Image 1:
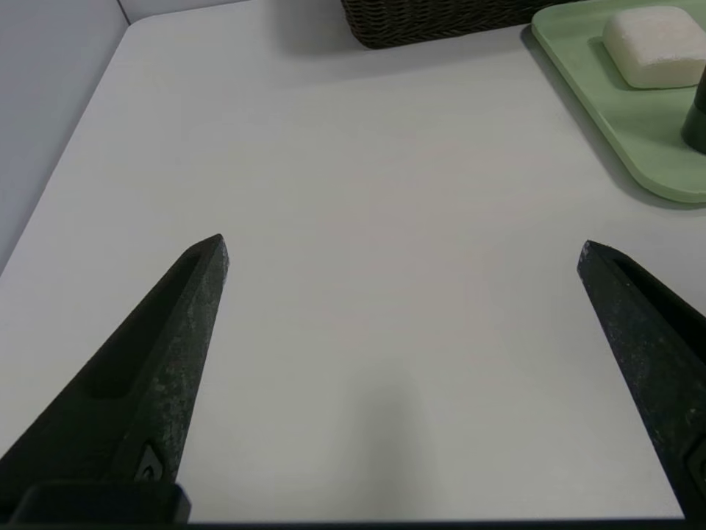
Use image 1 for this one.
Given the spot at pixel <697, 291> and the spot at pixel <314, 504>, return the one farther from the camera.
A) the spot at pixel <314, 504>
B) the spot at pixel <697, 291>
B) the spot at pixel <697, 291>
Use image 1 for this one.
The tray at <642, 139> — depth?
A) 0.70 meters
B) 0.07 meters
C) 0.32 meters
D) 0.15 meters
C) 0.32 meters
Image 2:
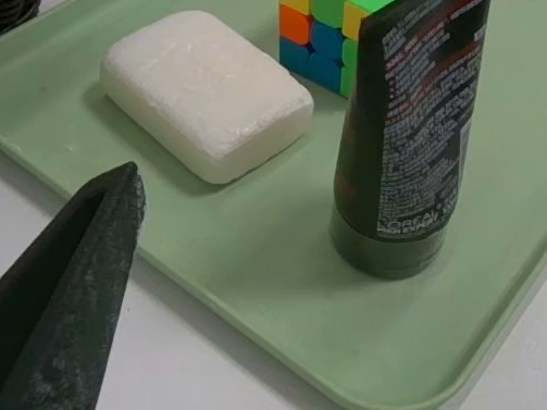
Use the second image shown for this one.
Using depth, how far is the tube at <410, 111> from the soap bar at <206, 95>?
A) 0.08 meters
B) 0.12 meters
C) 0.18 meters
B) 0.12 meters
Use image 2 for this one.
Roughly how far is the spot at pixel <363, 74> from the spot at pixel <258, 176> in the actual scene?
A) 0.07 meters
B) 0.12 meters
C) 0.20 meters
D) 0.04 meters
B) 0.12 meters
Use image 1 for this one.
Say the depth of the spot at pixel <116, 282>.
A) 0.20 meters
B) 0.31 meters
B) 0.31 meters
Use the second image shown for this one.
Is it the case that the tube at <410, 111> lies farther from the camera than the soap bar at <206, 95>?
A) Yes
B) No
B) No
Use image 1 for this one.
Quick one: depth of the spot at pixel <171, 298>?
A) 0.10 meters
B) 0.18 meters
A) 0.10 meters
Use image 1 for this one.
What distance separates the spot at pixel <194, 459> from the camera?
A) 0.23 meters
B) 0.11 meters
A) 0.23 meters
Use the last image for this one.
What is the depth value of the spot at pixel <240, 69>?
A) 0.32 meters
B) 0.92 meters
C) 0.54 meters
A) 0.32 meters
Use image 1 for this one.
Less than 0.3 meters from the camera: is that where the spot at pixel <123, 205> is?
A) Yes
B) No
B) No
